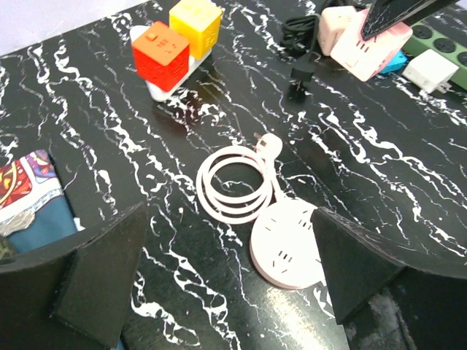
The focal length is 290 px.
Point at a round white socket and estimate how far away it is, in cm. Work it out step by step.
Position in the image: (286, 259)
Edge pixels: (279, 201), (290, 289)
Apparent size = sqrt((290 - 279)**2 + (289 - 201)**2) = 89 px
True size ~ 9.9 cm
Depth = focal length * true size / apparent size = 290 * 9.9 / 89 = 32.3 cm
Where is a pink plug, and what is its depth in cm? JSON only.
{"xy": [363, 57], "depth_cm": 34.0}
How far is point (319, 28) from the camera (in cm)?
50.5
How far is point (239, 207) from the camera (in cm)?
37.3
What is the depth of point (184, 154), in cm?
41.1
